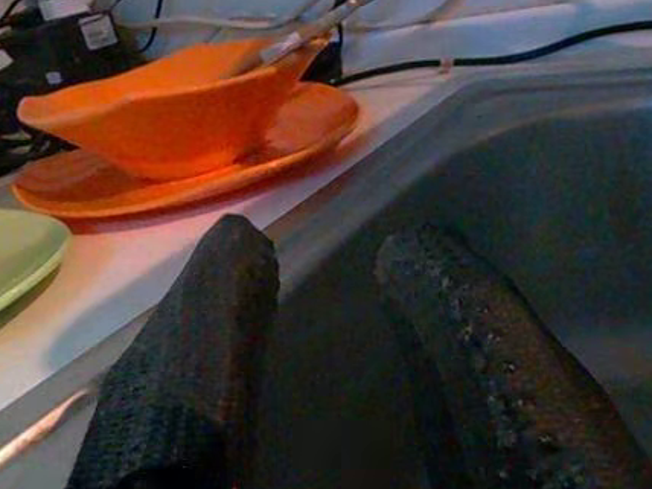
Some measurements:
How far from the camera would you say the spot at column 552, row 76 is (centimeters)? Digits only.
37
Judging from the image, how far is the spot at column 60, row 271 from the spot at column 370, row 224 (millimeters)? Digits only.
142
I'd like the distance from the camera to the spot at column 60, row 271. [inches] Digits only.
11
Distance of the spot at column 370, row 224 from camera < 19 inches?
yes
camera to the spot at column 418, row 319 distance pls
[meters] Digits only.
0.08
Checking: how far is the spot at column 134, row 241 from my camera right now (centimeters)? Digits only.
29
